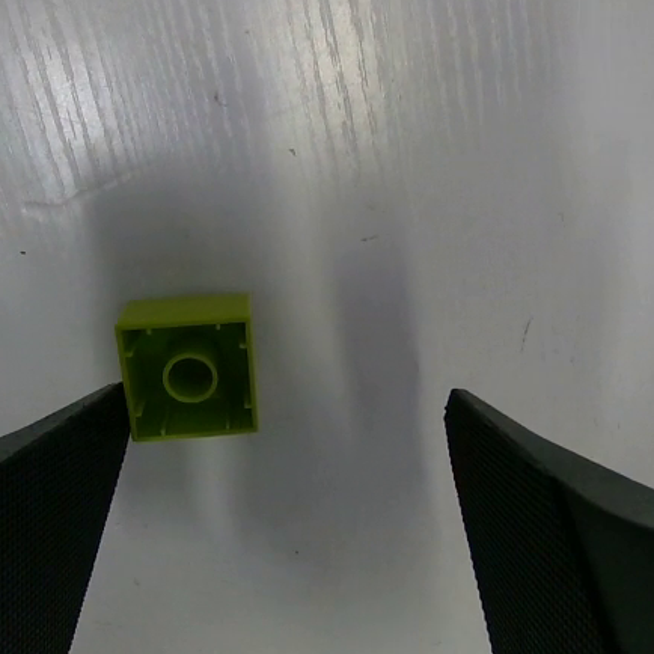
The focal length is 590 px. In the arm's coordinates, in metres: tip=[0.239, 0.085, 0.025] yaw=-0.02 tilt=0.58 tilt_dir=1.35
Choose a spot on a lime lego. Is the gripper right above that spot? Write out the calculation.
Lime lego: at (187, 366)
Spot straight below the gripper: (280, 373)
Offset right in the image ≈ -0.024 m
Offset up in the image ≈ 0.010 m
Image right, in the arm's axes = (cos(yaw), sin(yaw)) = (cos(-0.02), sin(-0.02)) = (1.000, -0.020)
Image up, in the arm's axes = (-sin(yaw), cos(yaw)) = (0.020, 1.000)
Move = offset right × image right + offset up × image up = -0.024 × (1.000, -0.020) + 0.010 × (0.020, 1.000) = (-0.024, 0.010) m
Target = tip + move = (0.239, 0.085) + (-0.024, 0.010) = (0.215, 0.095) m
Length of the move = √((-0.024)² + 0.010²) = 0.026 m
Lined up (within 0.02 m)? 0.026 ≥ 0.02, so no
